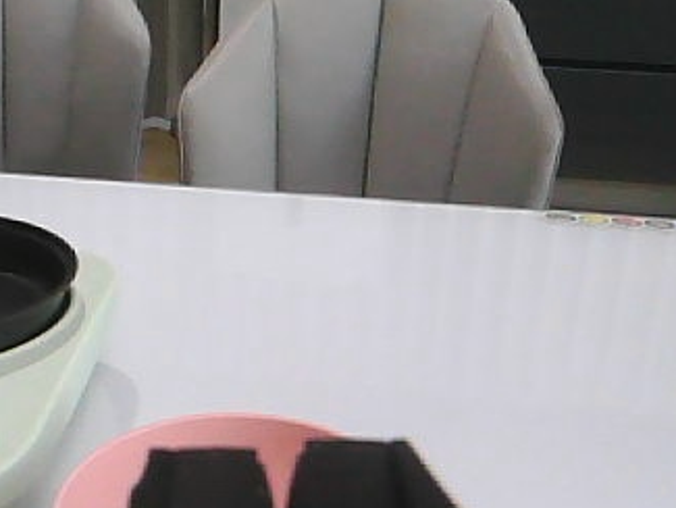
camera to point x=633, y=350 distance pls Roughly 65.6 centimetres.
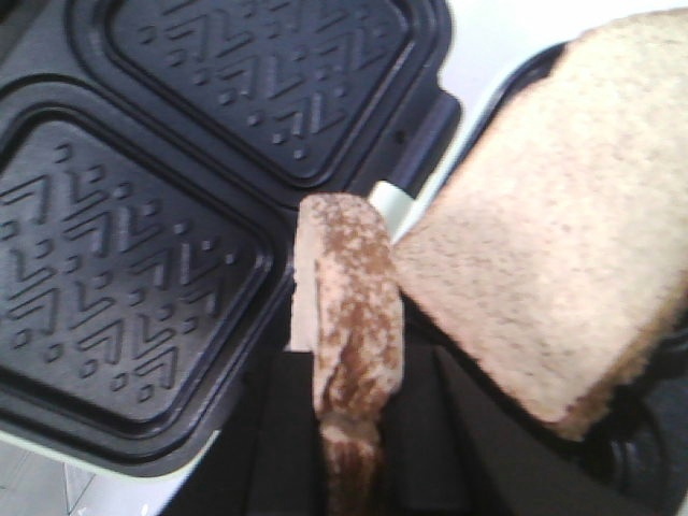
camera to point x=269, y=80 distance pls Roughly 22.3 centimetres.
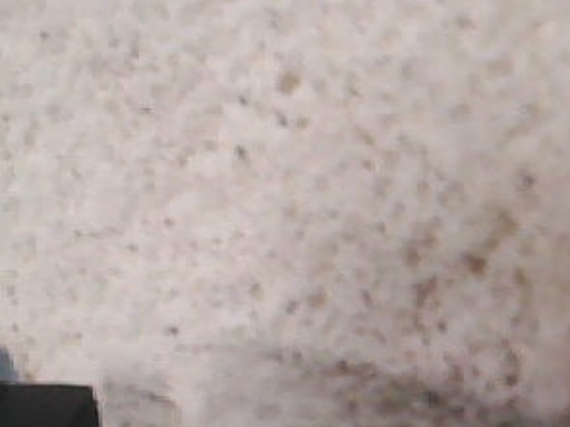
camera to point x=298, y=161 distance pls Roughly 11.6 centimetres.
